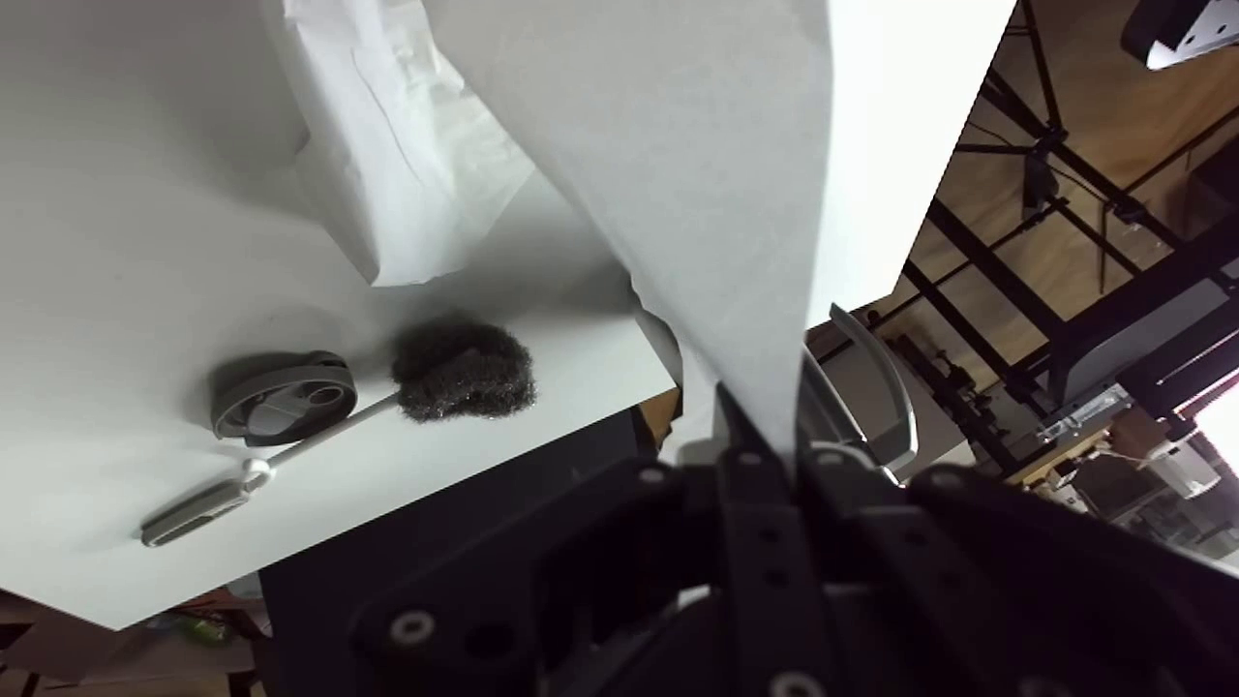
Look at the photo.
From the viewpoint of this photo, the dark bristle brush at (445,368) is 0.475 metres away.
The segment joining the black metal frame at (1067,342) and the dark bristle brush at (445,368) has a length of 1.271 metres.
